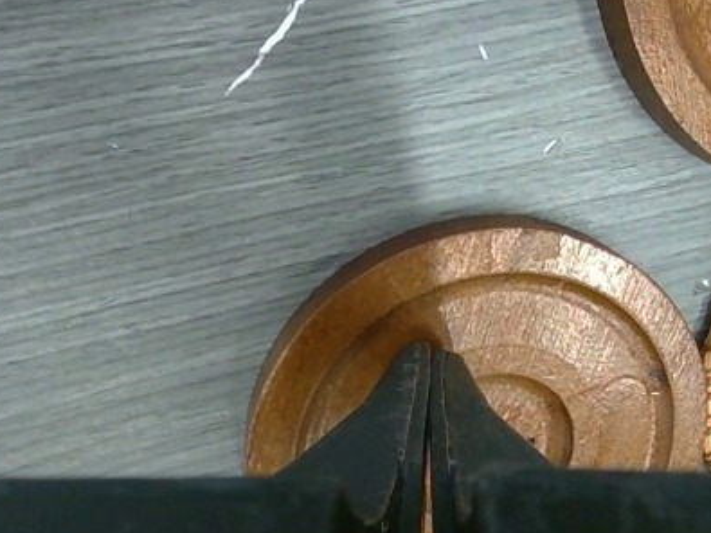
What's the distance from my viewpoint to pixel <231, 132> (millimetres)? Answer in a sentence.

The range from the camera to pixel <231, 132> is 141 millimetres.

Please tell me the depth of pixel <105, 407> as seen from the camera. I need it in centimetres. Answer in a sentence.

Seen from the camera, pixel <105, 407> lies at a depth of 15.5 centimetres.

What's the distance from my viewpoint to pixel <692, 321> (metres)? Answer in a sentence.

The distance between the lens and pixel <692, 321> is 0.166 metres.

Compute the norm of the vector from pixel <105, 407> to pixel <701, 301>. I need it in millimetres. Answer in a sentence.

The distance of pixel <105, 407> from pixel <701, 301> is about 139 millimetres.

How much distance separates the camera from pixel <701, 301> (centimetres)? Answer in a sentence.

From the lens, pixel <701, 301> is about 16.4 centimetres away.

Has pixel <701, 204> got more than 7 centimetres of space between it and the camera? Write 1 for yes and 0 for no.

1

